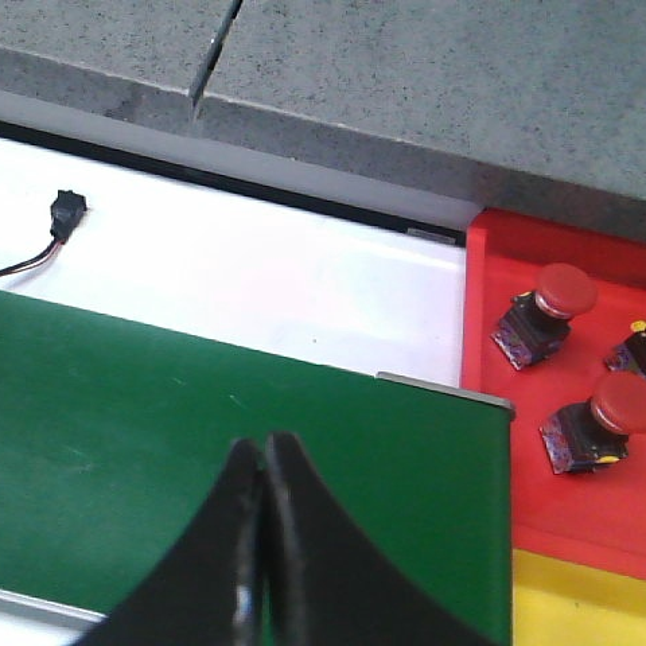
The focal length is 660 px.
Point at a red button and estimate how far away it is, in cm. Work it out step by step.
Location: (626, 403)
Edges: (626, 372), (626, 434)
Span in the image = 434 - 372 = 62 px
True span ≈ 3.5 cm
Depth = focal length * true span / span in the image = 660 * 3.5 / 62 = 37.3 cm
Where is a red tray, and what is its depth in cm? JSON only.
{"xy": [619, 518], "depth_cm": 40.6}
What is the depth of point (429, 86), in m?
0.481
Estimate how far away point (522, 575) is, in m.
0.372
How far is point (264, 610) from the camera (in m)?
0.098
